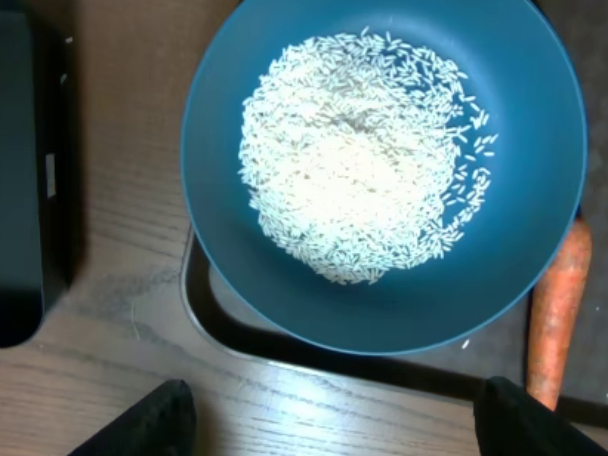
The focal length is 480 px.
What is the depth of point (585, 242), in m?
0.278
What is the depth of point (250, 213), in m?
0.281
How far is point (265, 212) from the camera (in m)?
0.284
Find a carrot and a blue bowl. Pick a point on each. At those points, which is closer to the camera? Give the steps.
Carrot: pixel (558, 292), depth: about 28.2 cm
Blue bowl: pixel (448, 8), depth: about 25.2 cm
Depths: 25.2 < 28.2
Answer: blue bowl
